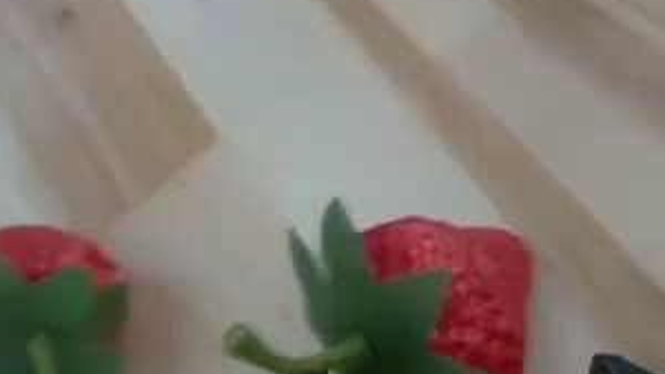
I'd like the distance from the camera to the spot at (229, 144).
6.0 inches

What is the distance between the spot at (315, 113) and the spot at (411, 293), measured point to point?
2.3 inches

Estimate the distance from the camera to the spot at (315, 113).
5.9 inches

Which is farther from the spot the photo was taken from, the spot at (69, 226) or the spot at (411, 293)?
the spot at (69, 226)

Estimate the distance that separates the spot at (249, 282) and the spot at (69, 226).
1.8 inches

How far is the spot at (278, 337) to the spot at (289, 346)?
0.1 inches

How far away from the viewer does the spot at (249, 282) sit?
5.4 inches

